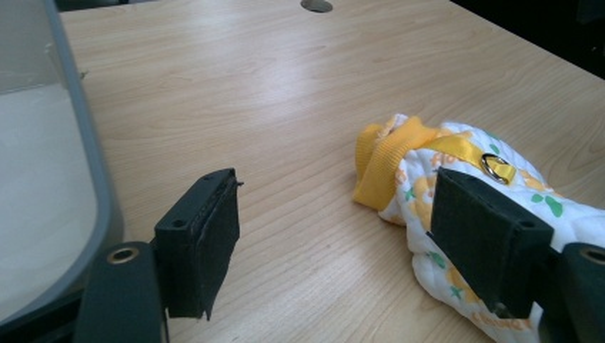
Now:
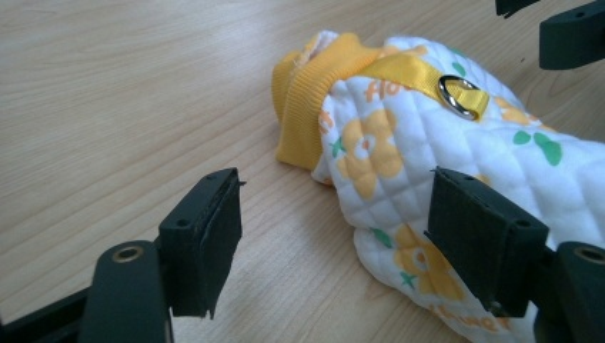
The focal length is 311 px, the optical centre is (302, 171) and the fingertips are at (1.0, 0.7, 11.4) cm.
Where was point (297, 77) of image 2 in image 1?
[381, 145]
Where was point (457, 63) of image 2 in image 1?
[493, 144]
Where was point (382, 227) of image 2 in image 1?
[439, 252]
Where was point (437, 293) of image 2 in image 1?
[478, 302]
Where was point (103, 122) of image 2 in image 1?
[227, 160]
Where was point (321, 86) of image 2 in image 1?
[399, 152]
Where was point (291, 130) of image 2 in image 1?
[371, 180]
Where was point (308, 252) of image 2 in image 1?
[375, 271]
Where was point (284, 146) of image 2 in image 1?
[362, 191]
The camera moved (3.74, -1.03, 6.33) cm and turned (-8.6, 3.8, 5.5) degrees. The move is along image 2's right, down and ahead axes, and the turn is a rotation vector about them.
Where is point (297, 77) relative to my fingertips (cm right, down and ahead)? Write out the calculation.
Match in image 1: (381, 145)
Lens distortion: small
With the camera's turn undone = (381, 145) rotated by (8.6, -3.8, -5.5) degrees = (356, 91)
Shift in x = 356 − 297 = 59 px
Pixels from centre = 356 − 302 = 54 px
Depth = (focal length × move right − pixels from centre × move ahead) ÷ shift = (311 × 3.74 − 54 × 6.33) ÷ 59 = (1163.14 − 341.82) ÷ 59 = 821.32 ÷ 59 = 13.9 cm
Right of the camera = (x − centre x) × depth ÷ focal length = (297 − 302) × 13.9 ÷ 311 = -0.2 cm
Down from the camera = (y − centre y) × depth ÷ focal length = (77 − 171) × 13.9 ÷ 311 = -4.2 cm
From the fingertips = (right, down, depth) − fingertips = (-0.2, -4.2, 13.9) − (1.0, 0.7, 11.4) = (-1.2, -4.9, 2.5) cm
Would closing now pinch that exact spot? no
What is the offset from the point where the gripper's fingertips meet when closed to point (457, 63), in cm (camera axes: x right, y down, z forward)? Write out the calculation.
Match in image 1: (493, 144)
Lens distortion: small
With the camera's turn undone = (493, 144) rotated by (8.6, -3.8, -5.5) degrees = (465, 81)
Shift in y = 81 − 63 = 18 px
Pixels from centre = 81 − 171 = -90 px
Depth = (focal length × move down − pixels from centre × move ahead) ÷ shift = (311 × (-1.03) − (-90) × 6.33) ÷ 18 = (-320.33 − (-569.7)) ÷ 18 = 249.37 ÷ 18 = 13.9 cm
Right of the camera = (x − centre x) × depth ÷ focal length = (457 − 302) × 13.9 ÷ 311 = 6.9 cm
Down from the camera = (y − centre y) × depth ÷ focal length = (63 − 171) × 13.9 ÷ 311 = -4.8 cm
From the fingertips = (right, down, depth) − fingertips = (6.9, -4.8, 13.9) − (1.0, 0.7, 11.4) = (5.9, -5.5, 2.5) cm
Would closing now pinch that exact spot? no
